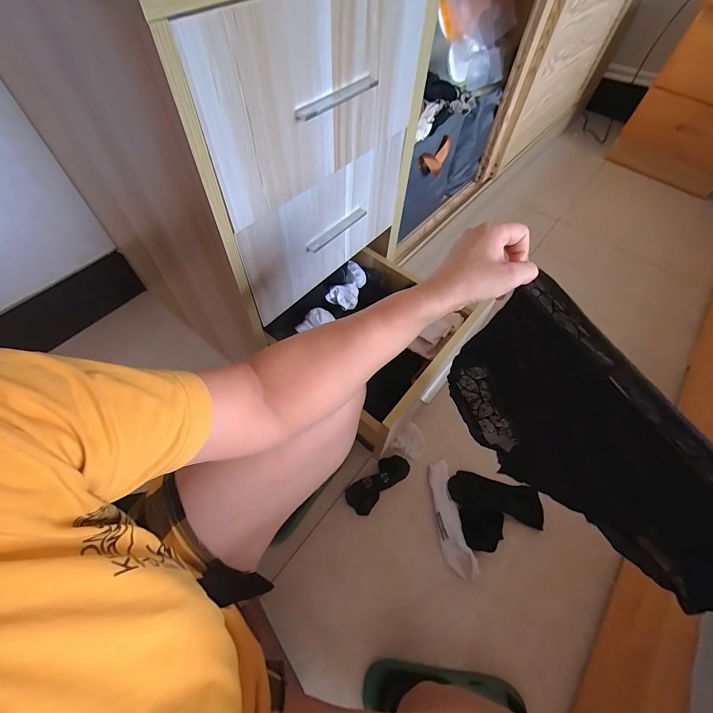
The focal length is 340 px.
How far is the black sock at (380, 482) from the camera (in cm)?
72.2
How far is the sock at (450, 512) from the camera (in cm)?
69.6
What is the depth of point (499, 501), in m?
0.69
